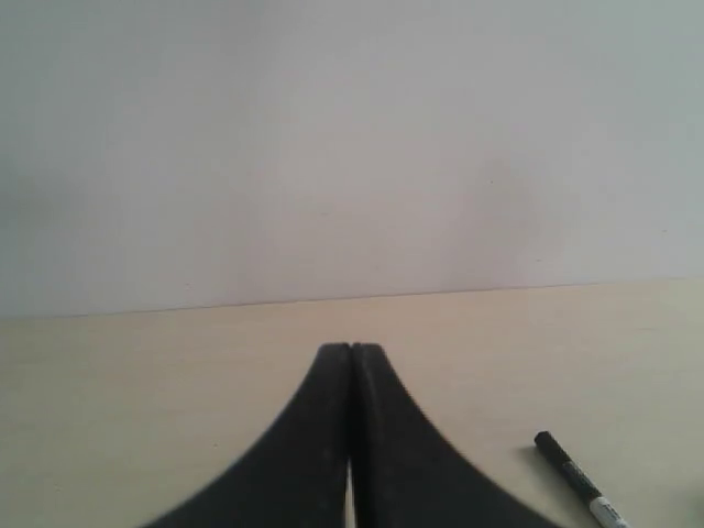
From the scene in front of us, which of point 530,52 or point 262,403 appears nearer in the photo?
point 262,403

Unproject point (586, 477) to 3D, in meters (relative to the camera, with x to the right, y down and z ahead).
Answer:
(0.185, 0.186, 0.428)

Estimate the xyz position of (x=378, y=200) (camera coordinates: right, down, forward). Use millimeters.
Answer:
(36, -48, 672)

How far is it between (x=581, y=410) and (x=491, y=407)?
0.085m

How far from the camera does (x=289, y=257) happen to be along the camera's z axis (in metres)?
0.676

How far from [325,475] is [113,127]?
58.0cm

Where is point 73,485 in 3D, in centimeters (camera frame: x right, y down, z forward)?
(-20.7, 18.4, 41.0)

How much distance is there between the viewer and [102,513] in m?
0.388

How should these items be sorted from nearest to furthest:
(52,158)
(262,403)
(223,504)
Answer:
1. (223,504)
2. (262,403)
3. (52,158)

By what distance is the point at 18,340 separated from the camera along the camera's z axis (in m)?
0.600

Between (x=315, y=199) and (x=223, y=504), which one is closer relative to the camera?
(x=223, y=504)

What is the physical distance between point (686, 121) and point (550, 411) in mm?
458

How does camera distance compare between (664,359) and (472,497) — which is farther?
(664,359)

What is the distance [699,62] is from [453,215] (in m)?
0.362

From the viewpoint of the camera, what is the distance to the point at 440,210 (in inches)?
27.47

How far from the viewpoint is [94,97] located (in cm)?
55.9

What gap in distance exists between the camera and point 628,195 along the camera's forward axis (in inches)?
29.52

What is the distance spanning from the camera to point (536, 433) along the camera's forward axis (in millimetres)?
481

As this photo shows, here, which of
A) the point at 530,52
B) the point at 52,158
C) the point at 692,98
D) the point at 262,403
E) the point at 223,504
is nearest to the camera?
the point at 223,504

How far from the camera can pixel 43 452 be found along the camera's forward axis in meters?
0.442

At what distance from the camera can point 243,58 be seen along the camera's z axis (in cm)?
57.3

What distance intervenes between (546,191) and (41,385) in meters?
0.624

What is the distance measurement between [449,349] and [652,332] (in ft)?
0.861
